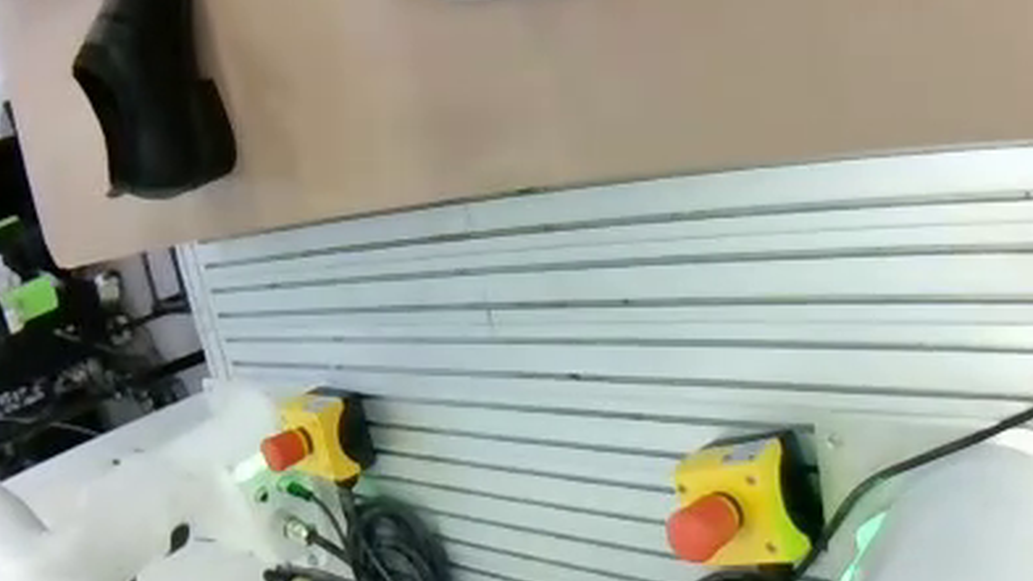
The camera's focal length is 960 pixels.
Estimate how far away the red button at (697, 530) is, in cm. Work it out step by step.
Actual span ≈ 4.9 cm
Edge pixels: (676, 552), (730, 498)
Span in pixels = sqrt((730 - 676)^2 + (552 - 498)^2) = 76 px
Depth = focal length * actual span / span in pixels = 960 * 4.9 / 76 = 61.9 cm
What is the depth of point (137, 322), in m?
2.77
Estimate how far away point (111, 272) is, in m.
2.94
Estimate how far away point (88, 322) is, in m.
2.92
